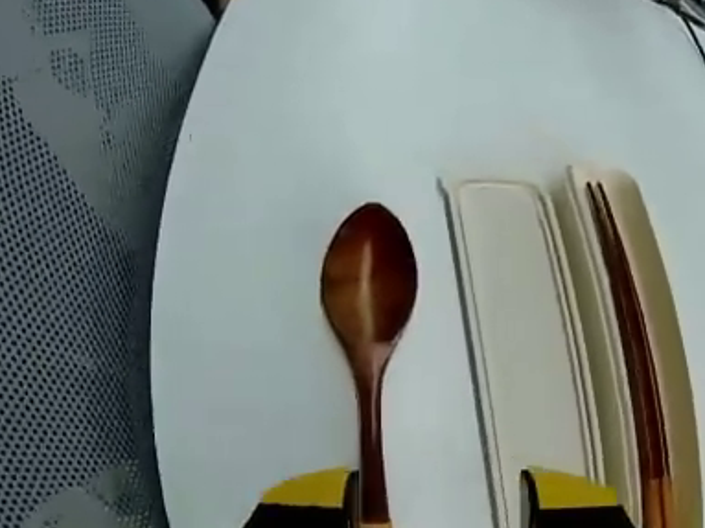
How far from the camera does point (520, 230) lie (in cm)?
18.7

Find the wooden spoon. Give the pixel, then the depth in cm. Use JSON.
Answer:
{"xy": [370, 352], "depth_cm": 15.4}

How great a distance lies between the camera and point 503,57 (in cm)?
24.5

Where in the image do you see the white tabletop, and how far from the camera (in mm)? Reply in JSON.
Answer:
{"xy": [429, 72], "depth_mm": 231}

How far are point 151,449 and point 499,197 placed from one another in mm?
217

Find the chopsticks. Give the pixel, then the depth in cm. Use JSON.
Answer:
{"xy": [634, 352], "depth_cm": 15.6}

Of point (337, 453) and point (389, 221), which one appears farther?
point (389, 221)

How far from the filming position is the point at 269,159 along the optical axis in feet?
0.65

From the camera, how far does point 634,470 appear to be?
5.06 inches

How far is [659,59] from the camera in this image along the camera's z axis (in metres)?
0.29

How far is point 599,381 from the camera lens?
153mm

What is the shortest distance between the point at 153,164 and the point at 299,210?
10.6 cm

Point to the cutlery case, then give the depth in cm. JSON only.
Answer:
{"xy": [678, 422], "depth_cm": 13.3}

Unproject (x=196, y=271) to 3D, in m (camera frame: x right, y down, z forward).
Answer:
(-0.074, 0.002, 0.174)

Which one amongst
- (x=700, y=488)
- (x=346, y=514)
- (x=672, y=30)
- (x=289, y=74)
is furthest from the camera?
(x=672, y=30)

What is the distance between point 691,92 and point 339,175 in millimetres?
402

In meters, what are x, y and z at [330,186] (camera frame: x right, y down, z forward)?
(-0.012, -0.039, 0.193)

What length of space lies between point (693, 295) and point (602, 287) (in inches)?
3.88

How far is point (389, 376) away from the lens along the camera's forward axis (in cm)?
15.9

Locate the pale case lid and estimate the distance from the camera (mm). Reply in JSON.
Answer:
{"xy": [523, 344], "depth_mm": 164}

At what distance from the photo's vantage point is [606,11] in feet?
1.03
